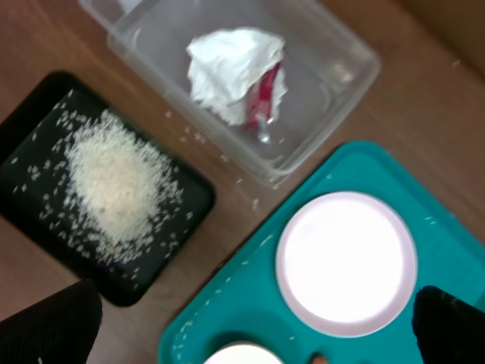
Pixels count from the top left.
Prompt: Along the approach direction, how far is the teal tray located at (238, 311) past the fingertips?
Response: 24.2 cm

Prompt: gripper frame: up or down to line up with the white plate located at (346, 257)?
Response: down

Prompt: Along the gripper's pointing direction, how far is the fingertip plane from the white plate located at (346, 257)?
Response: 28.7 cm

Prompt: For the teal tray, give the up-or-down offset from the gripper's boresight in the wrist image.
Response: down: 27.1 cm

